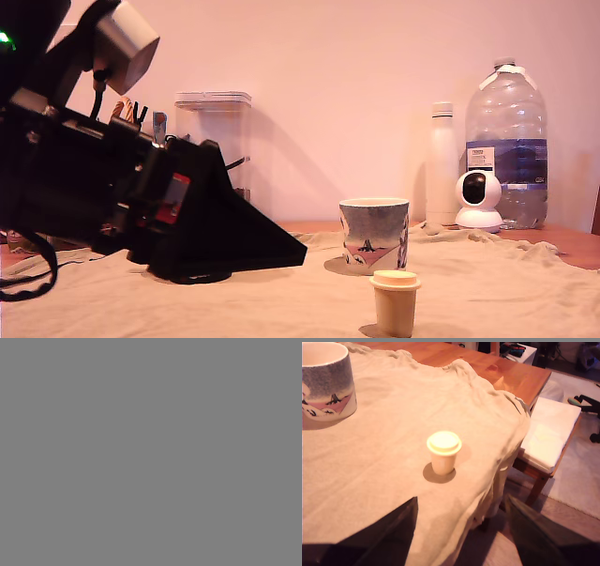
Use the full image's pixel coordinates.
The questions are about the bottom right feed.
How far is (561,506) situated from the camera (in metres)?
1.161

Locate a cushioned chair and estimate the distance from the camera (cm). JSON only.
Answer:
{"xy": [549, 435], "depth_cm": 75.9}

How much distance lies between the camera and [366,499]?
0.205m

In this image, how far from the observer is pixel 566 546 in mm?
69

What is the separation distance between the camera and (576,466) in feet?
4.654

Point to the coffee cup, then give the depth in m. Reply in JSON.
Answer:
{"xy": [325, 382], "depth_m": 0.252}

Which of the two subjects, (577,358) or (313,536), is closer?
(313,536)

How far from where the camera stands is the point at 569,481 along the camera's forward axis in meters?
1.307

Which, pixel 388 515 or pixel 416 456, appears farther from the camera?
pixel 416 456

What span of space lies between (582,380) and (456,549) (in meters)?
2.918

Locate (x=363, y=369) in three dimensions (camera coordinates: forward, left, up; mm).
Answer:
(412, 174, 168)

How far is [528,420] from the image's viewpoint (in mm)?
341

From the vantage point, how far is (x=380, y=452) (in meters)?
0.254

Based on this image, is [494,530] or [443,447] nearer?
[443,447]

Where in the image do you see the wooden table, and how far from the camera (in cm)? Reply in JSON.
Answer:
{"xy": [511, 375], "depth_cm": 47.6}

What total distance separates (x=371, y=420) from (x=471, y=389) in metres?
0.186

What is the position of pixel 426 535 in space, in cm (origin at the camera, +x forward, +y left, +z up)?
(18.4, 2.3, -6.9)

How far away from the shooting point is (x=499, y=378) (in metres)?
0.455

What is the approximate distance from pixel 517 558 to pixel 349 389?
0.938 meters

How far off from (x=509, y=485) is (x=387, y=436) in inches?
43.00
